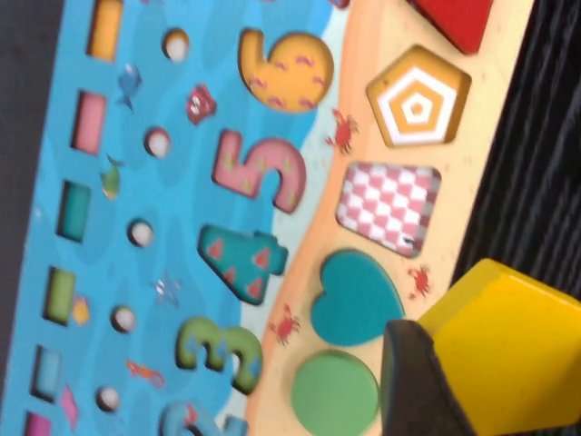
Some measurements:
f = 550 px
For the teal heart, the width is 37 mm.
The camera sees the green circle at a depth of 222 mm.
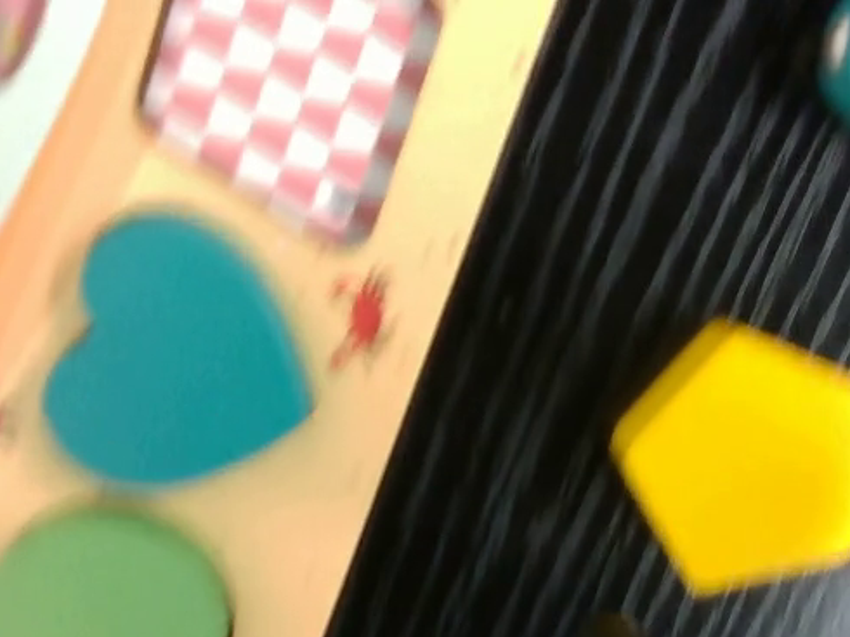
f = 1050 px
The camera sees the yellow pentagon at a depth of 142 mm.
